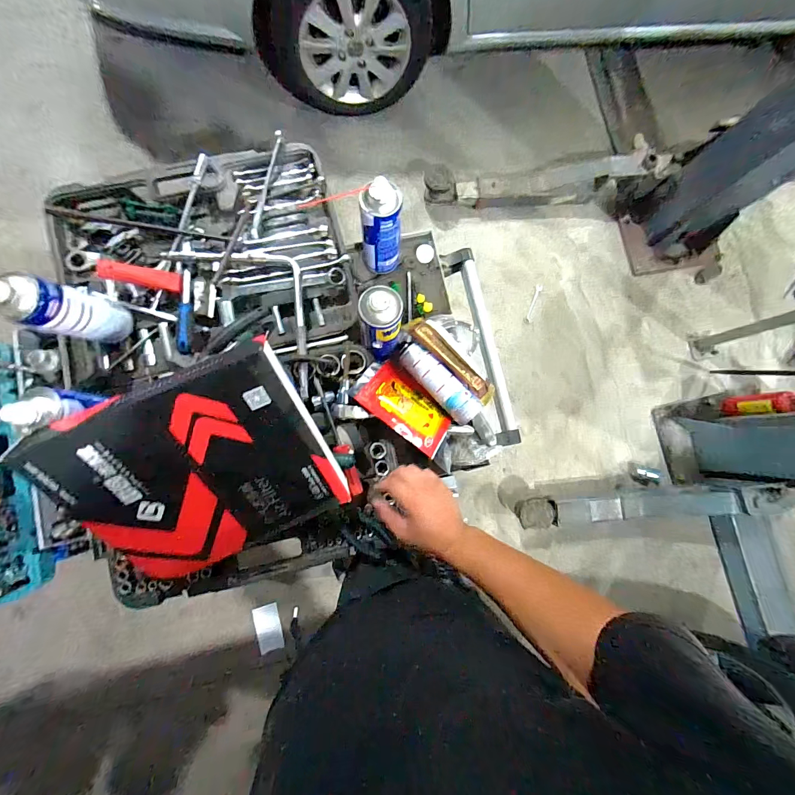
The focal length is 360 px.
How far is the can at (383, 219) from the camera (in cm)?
59.9
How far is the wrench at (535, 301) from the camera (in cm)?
161.0
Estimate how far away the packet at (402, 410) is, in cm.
61.3
